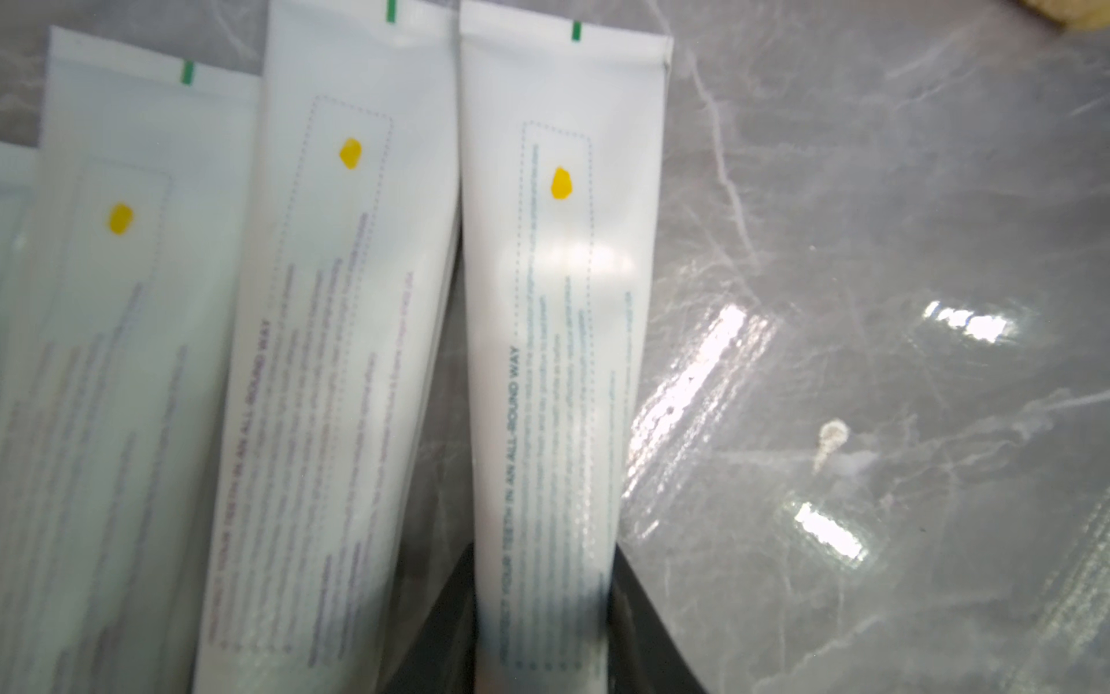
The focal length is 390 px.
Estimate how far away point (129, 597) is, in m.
0.077
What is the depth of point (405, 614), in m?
0.096
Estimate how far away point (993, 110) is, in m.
0.104
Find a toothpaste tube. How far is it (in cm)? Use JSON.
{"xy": [558, 360], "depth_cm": 8.3}
